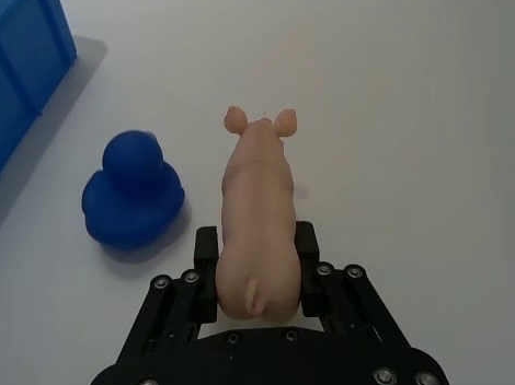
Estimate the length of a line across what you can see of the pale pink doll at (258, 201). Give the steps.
True size ~ 7.5 cm
Edge pixels: (258, 120), (258, 318)
Size in the image = 318 - 120 = 198 px
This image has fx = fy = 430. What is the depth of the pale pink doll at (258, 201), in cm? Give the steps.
Depth = focal length * true size / size in the image = 430 * 7.5 / 198 = 16.3 cm
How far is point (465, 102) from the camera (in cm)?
26.1
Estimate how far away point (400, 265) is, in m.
0.192
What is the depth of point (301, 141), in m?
0.241
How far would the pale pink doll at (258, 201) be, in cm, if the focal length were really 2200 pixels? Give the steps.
Depth = focal length * true size / size in the image = 2200 * 7.5 / 198 = 83.3 cm
